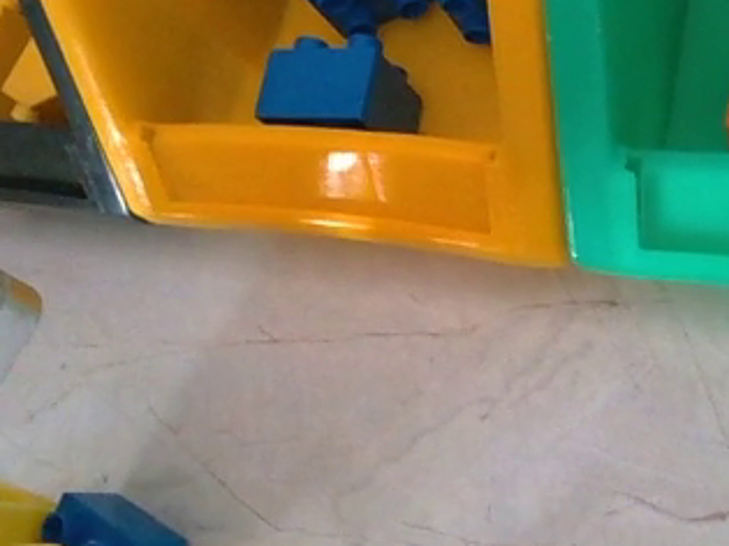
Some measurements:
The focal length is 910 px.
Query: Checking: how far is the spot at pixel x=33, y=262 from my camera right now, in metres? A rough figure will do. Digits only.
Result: 0.31
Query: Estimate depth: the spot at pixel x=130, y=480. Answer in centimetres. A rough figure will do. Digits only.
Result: 27
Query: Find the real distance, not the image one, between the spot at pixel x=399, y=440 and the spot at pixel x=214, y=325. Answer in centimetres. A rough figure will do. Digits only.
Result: 7
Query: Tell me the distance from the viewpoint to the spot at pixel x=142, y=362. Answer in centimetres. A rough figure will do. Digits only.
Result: 28
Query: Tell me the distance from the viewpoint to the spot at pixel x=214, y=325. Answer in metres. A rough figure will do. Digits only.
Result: 0.27
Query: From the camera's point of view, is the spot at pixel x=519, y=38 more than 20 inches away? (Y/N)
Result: N
